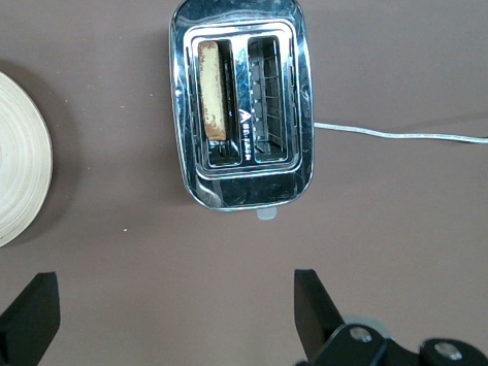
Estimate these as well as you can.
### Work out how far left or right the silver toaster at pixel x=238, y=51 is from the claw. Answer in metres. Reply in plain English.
The off-center distance of the silver toaster at pixel x=238, y=51 from the gripper centerline is 0.052 m to the right.

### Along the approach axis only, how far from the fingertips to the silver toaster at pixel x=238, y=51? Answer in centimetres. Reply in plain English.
In the pointing direction, the distance still to close between the jaws and the silver toaster at pixel x=238, y=51 is 28.3 cm.

